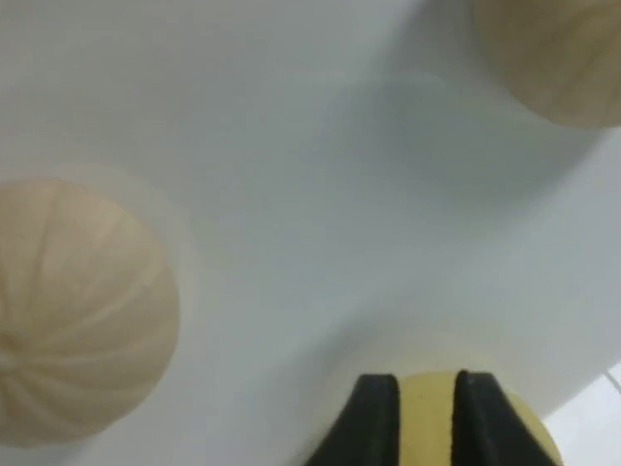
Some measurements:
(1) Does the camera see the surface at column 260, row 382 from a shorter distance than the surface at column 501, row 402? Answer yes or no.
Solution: no
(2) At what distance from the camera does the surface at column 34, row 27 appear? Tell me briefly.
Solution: Roughly 0.162m from the viewpoint.
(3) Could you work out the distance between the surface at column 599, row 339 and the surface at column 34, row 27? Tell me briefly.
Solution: They're about 0.150m apart.
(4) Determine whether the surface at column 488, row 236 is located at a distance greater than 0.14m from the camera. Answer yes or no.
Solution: yes
